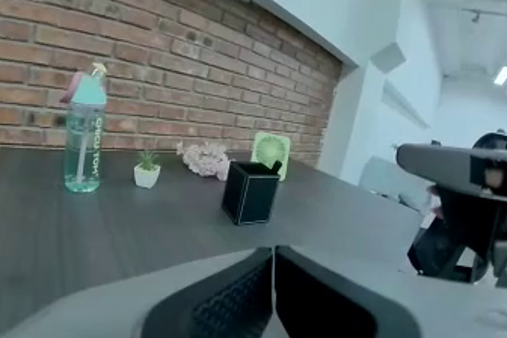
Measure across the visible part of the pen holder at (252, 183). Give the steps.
True size ≈ 14.0 cm
Edge pixels: (247, 222), (253, 162)
Size in the image = √((253 − 247)² + (222 − 162)²) = 60 px
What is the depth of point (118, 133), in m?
0.68
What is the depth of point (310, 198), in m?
0.72
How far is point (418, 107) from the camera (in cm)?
339.2
